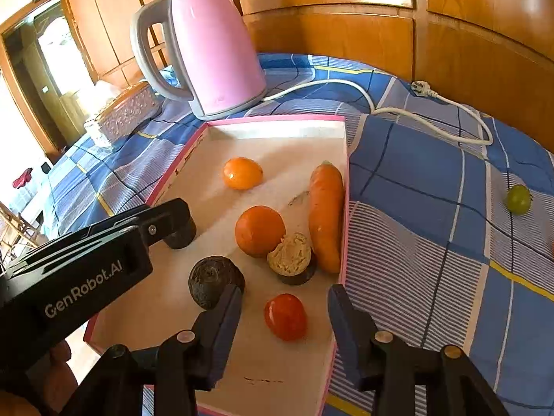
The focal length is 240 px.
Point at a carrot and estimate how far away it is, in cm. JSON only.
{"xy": [327, 218], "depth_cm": 18.0}
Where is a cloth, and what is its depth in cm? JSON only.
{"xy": [427, 246], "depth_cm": 17.9}
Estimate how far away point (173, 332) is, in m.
0.161
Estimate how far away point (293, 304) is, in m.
0.145
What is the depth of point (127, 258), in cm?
6.9
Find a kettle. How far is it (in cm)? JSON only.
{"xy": [211, 49], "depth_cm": 27.8}
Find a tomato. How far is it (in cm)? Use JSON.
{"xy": [285, 317], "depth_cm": 14.2}
